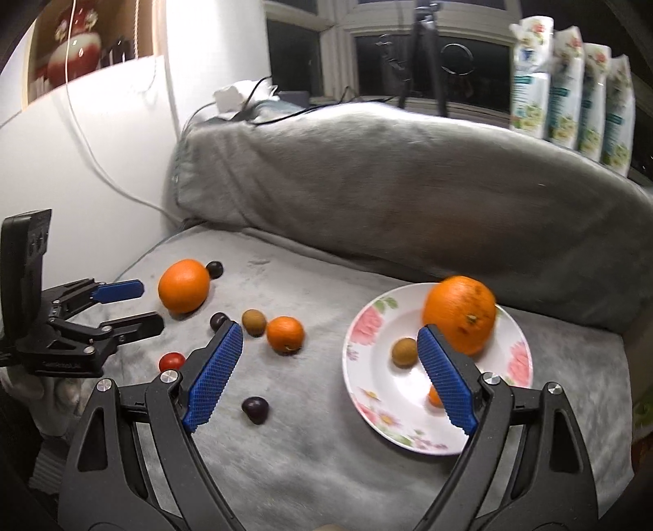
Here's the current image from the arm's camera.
front-most of pixel <407, 262>, pixel <481, 181>	pixel <481, 181>
pixel <286, 254> to pixel <424, 148> depth separation	162 millimeters
pixel <341, 380> z-depth	209 millimeters
